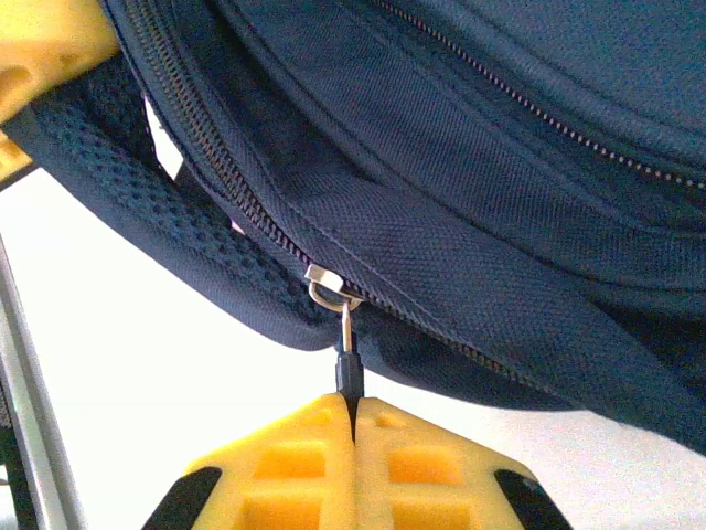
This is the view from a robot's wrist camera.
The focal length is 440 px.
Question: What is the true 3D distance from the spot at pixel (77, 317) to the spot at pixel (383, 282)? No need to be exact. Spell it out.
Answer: two hundred eighty millimetres

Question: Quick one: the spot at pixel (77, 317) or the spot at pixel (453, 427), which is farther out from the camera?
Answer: the spot at pixel (77, 317)

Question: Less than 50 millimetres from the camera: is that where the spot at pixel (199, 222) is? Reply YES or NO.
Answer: NO

